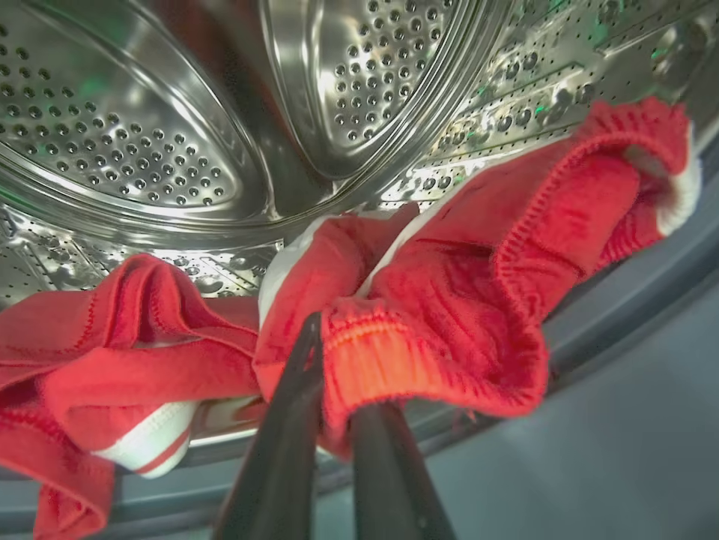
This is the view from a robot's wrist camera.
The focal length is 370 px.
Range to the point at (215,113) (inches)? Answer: 12.8 in.
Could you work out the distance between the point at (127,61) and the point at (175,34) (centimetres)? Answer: 4.8 cm.
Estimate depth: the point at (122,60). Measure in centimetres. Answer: 29.1 cm.
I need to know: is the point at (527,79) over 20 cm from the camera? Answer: Yes.
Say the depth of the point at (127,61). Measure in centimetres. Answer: 29.3 cm.
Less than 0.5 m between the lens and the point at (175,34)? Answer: Yes.
